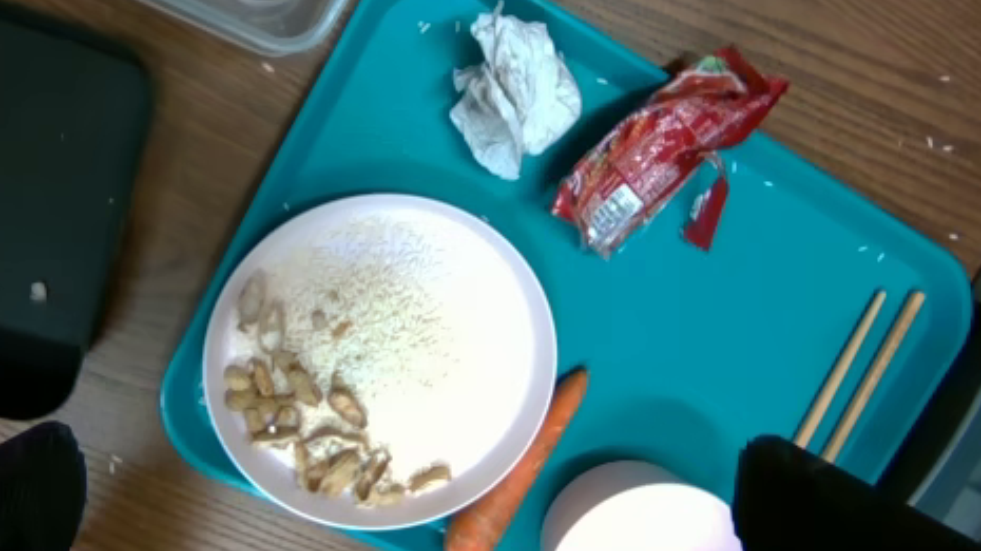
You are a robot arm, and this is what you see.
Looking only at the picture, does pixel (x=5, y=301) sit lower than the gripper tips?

No.

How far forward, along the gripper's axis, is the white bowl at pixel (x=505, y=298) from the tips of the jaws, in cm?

About 24.4 cm.

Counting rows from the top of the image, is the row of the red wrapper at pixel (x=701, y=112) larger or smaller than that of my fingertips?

The row number is smaller for the red wrapper at pixel (x=701, y=112).

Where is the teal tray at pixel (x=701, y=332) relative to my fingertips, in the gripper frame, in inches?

The hand-frame displacement from the fingertips to the teal tray at pixel (x=701, y=332) is 6.7 in right, 6.5 in down and 10.3 in forward.

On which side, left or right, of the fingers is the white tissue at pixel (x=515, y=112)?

Pretty sure it's right.

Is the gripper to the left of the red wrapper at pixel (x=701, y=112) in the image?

yes

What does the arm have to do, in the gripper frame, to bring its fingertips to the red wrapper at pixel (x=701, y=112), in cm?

Using the gripper's own axes, the move from the fingertips to the red wrapper at pixel (x=701, y=112) is 15.0 cm right, 3.4 cm down and 27.1 cm forward.

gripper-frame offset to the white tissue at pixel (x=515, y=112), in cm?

Using the gripper's own axes, the move from the fingertips to the white tissue at pixel (x=515, y=112) is 5.0 cm right, 2.7 cm down and 24.6 cm forward.

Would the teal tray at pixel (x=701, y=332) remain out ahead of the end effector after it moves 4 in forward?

yes

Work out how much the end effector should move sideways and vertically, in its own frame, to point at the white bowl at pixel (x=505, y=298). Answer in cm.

To center the white bowl at pixel (x=505, y=298) on the tool axis, the gripper moves 5.1 cm right and 13.0 cm down.

